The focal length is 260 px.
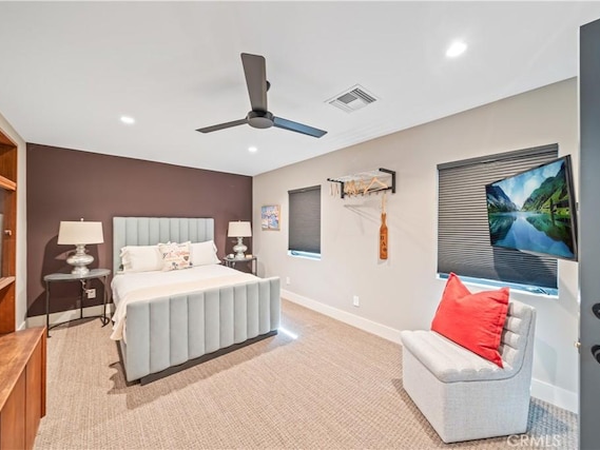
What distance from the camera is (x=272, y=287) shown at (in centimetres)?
317

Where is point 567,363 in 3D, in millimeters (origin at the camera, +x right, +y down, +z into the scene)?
(1979, 1022, 1977)

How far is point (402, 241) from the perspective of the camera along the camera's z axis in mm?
3042

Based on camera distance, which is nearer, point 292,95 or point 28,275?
point 292,95

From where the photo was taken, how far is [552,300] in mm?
2050

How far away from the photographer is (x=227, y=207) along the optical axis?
17.5ft

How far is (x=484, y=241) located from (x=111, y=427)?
3.30 m

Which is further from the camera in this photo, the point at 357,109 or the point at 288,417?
the point at 357,109

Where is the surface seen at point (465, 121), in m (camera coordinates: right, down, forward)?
(1.59, -0.99, 2.55)

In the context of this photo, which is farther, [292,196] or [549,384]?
[292,196]

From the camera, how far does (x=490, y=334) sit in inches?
70.9

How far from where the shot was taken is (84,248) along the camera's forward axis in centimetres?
370

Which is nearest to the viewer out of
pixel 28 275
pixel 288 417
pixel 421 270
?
pixel 288 417

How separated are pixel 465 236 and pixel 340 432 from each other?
6.66ft

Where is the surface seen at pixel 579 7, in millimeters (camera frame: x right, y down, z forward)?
(1439, -1119, 1380)

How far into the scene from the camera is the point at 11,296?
1.59 meters

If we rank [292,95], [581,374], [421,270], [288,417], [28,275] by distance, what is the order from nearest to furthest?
[581,374] → [288,417] → [292,95] → [421,270] → [28,275]

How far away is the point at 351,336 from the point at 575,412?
188 centimetres

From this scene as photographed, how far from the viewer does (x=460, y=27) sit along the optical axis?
1.49 meters

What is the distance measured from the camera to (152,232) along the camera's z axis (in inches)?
170

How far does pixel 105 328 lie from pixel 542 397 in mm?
4649

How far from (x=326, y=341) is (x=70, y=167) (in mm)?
4267

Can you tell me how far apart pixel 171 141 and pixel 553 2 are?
360 cm
